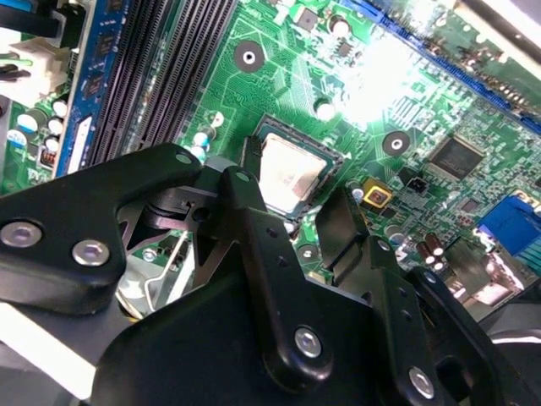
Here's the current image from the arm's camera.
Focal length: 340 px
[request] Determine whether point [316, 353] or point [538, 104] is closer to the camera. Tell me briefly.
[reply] Looks like point [316, 353].
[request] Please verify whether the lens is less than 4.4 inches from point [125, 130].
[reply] Nope
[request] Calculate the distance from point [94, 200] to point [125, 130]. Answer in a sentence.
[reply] My estimate is 3.1 inches.
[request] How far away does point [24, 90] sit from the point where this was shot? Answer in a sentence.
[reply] The camera is 4.6 inches from point [24, 90].
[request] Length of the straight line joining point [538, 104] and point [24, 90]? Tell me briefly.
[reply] Roughly 6.5 inches in a straight line.
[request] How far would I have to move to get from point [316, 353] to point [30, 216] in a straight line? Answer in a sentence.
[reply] That's roughly 2.4 inches.
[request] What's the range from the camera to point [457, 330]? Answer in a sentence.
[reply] It's about 3.9 inches away.
